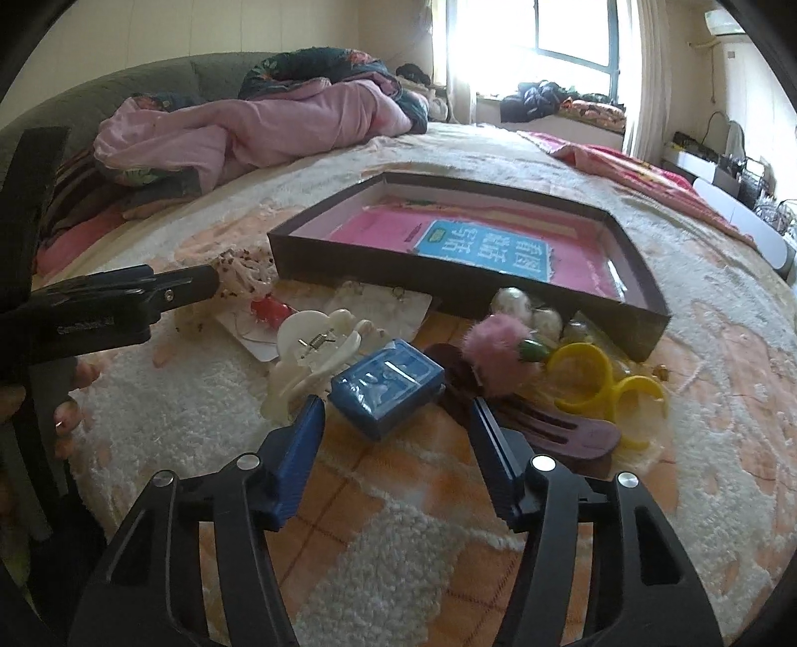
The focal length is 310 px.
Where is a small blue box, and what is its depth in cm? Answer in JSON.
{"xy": [389, 388], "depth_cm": 11.9}
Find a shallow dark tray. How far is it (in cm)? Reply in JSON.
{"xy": [642, 318], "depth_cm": 14.0}
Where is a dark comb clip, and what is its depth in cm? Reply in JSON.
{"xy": [557, 433], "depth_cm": 11.0}
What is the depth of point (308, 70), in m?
0.895
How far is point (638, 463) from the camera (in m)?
0.101
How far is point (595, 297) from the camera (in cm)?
14.8
